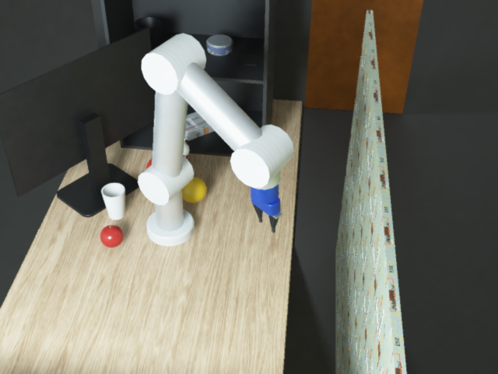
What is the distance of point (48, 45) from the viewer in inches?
174.91

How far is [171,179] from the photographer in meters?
1.811

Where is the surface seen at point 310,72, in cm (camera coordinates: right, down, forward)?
(34.2, -63.4, 374.9)

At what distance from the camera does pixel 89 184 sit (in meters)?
2.137

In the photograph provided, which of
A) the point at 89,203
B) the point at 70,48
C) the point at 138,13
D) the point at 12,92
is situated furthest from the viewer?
the point at 70,48

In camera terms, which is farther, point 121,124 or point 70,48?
point 70,48

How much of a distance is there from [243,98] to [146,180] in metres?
0.727

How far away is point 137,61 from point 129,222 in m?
0.475

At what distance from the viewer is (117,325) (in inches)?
67.94

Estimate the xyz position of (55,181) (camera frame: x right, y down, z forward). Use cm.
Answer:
(-96.3, -2.9, 338.0)

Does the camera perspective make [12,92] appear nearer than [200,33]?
Yes

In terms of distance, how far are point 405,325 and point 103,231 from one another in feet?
4.511

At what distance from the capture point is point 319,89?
12.512 ft

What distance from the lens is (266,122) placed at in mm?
2198

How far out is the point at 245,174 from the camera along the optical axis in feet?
5.166

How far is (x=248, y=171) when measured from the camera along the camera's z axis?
1.564 metres

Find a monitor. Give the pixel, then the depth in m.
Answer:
[78,121], 1.934 m

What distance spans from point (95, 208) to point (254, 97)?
724 millimetres
